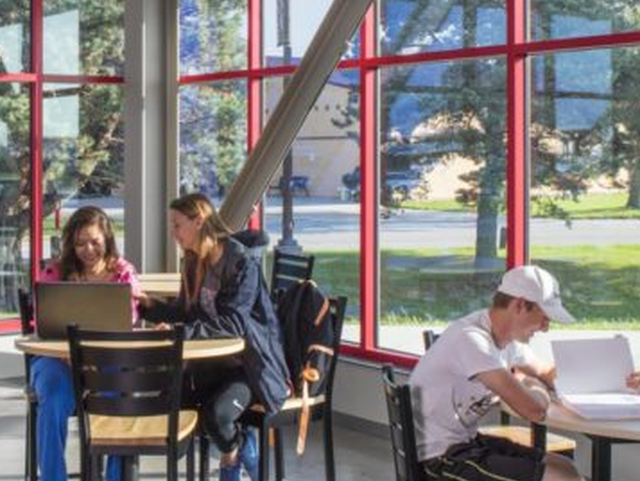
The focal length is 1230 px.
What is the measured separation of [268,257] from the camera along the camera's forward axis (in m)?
9.01

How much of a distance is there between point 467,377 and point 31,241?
19.2ft

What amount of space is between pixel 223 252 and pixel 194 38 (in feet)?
13.2

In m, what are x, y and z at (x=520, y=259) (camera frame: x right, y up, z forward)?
(1.17, -0.11, 7.37)

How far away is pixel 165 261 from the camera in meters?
9.74

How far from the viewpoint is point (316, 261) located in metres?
8.76

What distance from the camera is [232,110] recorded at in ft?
30.6

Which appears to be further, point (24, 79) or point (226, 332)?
point (24, 79)

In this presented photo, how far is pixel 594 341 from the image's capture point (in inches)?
192

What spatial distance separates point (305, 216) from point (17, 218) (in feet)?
7.87

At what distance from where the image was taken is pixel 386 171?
824cm

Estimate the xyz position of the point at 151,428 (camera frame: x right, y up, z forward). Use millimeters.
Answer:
(-691, -769, 4988)

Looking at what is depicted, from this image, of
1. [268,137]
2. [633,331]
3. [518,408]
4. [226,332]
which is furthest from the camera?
[268,137]

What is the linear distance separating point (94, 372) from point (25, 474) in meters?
1.74

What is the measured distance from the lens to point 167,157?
973 cm

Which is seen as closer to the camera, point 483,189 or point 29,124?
point 483,189

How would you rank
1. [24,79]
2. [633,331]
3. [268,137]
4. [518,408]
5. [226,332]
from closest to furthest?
[518,408], [226,332], [633,331], [268,137], [24,79]

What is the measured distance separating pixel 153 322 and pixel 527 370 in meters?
2.28

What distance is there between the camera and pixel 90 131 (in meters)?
9.75

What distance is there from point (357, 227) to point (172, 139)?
2.06 m

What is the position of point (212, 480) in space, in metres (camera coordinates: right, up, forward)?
(-0.59, -1.32, 6.71)

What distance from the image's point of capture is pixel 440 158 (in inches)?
309

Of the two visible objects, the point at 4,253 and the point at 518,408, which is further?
the point at 4,253
